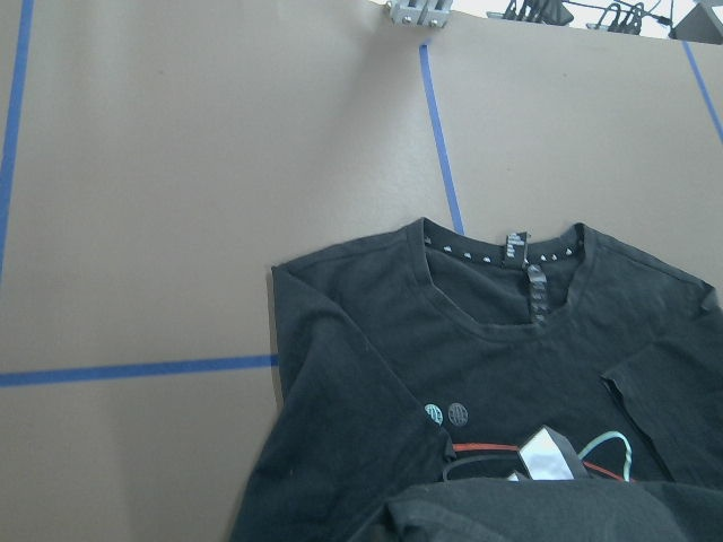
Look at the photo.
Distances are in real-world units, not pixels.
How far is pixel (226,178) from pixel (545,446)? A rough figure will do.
Best guess: 37 cm.
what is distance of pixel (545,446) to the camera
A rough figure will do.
Pixel (545,446) sits about 46 cm away.
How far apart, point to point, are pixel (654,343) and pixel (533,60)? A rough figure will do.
They're about 36 cm apart.
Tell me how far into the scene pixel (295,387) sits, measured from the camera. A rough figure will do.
The depth is 43 cm.
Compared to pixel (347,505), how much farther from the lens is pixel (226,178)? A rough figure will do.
Roughly 8 cm.
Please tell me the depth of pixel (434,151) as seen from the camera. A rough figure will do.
Close to 55 cm.
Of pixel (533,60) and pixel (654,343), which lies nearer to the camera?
Pixel (654,343) is the nearer one.
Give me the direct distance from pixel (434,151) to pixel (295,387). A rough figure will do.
Somewhere around 28 cm.
